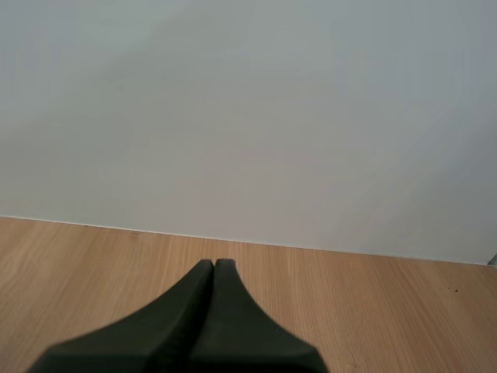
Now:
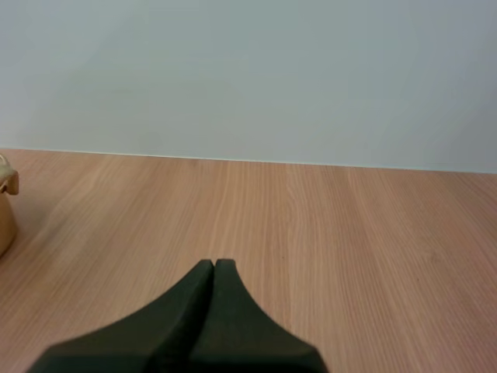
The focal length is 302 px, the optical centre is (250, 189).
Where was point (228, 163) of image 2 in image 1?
[170, 238]
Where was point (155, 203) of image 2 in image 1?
[86, 296]
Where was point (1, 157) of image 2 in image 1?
out of view
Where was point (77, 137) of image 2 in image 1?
[4, 202]
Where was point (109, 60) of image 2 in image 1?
[42, 136]
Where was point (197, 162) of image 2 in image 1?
[138, 235]
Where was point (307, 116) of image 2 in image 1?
[251, 203]
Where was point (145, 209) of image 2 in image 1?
[74, 304]
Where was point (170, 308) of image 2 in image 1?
on the gripper
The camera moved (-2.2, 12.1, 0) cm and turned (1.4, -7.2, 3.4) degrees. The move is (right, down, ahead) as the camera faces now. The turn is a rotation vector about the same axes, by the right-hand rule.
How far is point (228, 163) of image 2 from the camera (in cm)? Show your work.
Same point in image 1: (170, 238)
Lens distortion: small
With the camera's turn undone = (170, 238) rotated by (-1.4, 7.2, -3.4) degrees = (212, 248)
Shift in y = 248 - 163 = 85 px
Pixels from centre = 248 - 189 = 59 px
Depth = (focal length * move down - pixels from centre * move ahead) / shift = (302 * 12.1 - 59 * 0) / 85 = (3654.2 - 0) / 85 = 3654.2 / 85 = 43.0 cm
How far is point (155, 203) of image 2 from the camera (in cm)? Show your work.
Same point in image 1: (86, 296)
Lens distortion: small
With the camera's turn undone = (86, 296) rotated by (-1.4, 7.2, -3.4) degrees = (137, 306)
Shift in y = 306 - 203 = 103 px
Pixels from centre = 306 - 189 = 117 px
Depth = (focal length * move down - pixels from centre * move ahead) / shift = (302 * 12.1 - 117 * 0) / 103 = (3654.2 - 0) / 103 = 3654.2 / 103 = 35.5 cm
